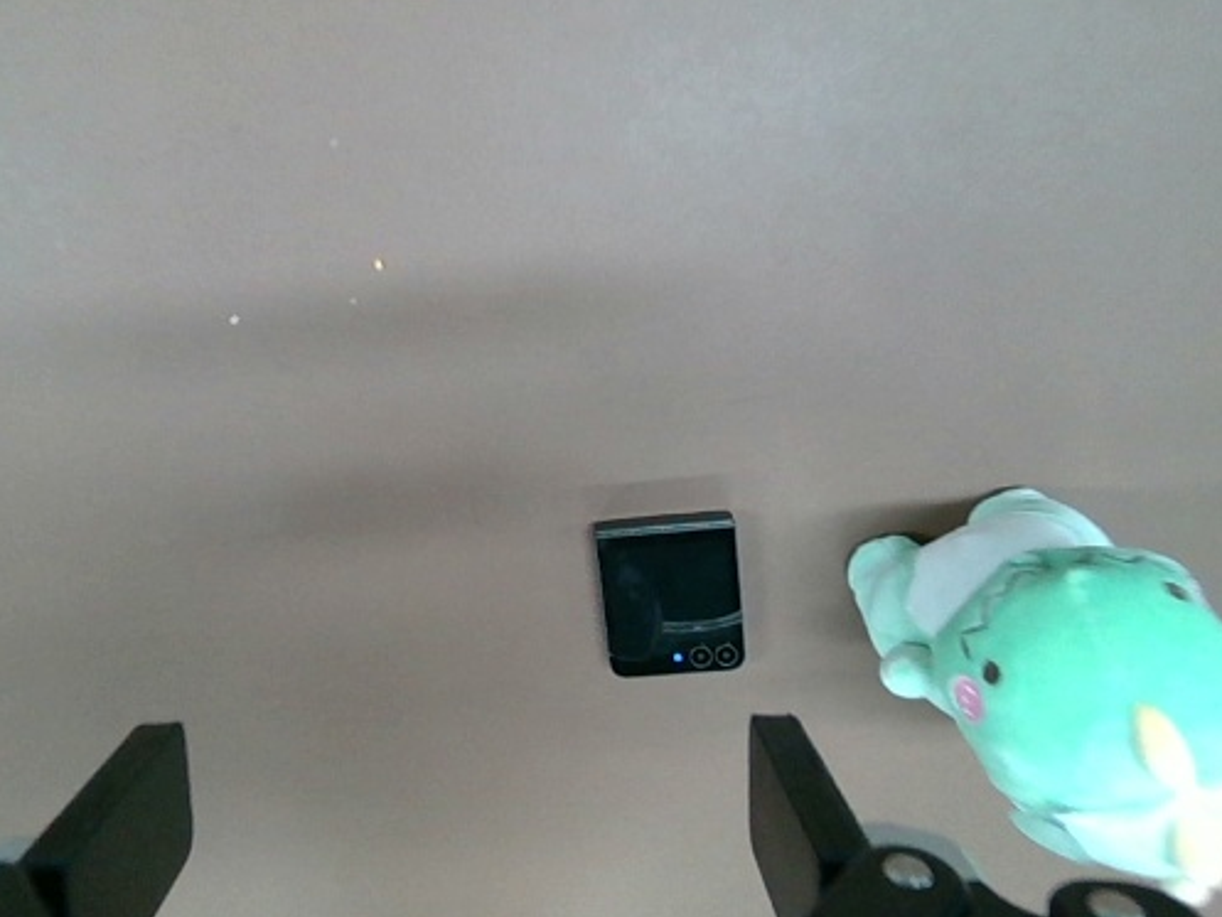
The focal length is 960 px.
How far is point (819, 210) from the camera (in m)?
0.453
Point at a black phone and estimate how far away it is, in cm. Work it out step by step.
Location: (665, 569)
Edge pixels: (603, 600), (738, 589)
Size in the image = √((738 − 603)² + (600 − 589)²) = 135 px
True size ≈ 6.9 cm
Distance = focal length × true size ÷ size in the image = 960 × 6.9 ÷ 135 = 49.1 cm
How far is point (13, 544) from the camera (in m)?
0.530
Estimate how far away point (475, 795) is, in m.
0.537
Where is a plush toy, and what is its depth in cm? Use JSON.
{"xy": [1112, 706], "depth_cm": 30.5}
